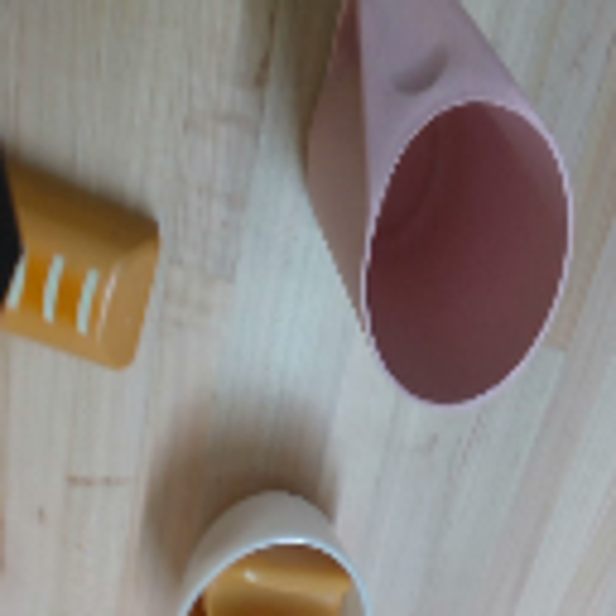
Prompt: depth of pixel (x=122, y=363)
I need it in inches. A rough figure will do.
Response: That's 11 in.

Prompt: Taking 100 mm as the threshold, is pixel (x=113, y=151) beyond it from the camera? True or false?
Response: true

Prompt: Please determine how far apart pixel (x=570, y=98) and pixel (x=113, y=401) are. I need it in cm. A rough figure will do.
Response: I'd say 25 cm.

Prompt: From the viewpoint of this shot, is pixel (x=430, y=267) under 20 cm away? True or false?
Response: false

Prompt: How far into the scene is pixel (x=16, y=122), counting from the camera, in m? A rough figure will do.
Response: It's roughly 0.25 m from the lens.

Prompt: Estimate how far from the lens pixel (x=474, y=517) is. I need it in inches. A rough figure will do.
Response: That's 14 in.

